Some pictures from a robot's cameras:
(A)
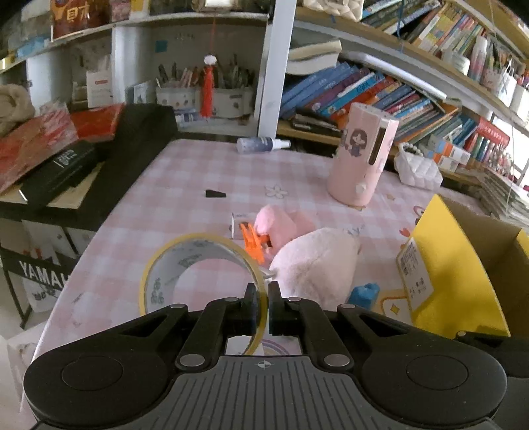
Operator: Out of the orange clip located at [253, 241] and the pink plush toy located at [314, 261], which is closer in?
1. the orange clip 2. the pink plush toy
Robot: 2. the pink plush toy
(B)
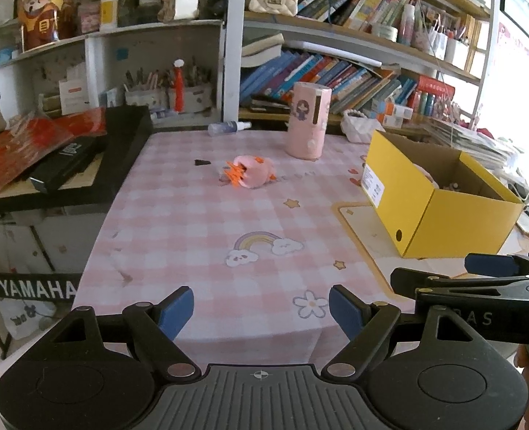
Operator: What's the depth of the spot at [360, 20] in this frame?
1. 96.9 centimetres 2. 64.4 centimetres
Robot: 2. 64.4 centimetres
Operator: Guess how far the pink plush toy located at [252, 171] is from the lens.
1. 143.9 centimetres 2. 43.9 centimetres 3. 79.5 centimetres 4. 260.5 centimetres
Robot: 2. 43.9 centimetres
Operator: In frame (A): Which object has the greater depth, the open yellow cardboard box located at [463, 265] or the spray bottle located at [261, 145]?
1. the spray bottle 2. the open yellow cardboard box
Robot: 1. the spray bottle
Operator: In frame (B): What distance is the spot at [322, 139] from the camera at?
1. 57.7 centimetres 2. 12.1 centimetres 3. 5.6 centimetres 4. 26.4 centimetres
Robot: 1. 57.7 centimetres
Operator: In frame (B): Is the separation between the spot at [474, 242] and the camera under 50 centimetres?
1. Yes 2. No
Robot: 1. Yes
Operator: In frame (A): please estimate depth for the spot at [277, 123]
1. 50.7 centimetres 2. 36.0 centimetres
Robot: 1. 50.7 centimetres
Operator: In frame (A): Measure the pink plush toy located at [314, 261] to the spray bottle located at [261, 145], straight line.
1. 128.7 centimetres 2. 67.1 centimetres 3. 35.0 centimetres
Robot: 3. 35.0 centimetres
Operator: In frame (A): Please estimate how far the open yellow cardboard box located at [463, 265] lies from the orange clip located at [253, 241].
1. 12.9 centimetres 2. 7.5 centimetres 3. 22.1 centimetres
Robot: 3. 22.1 centimetres
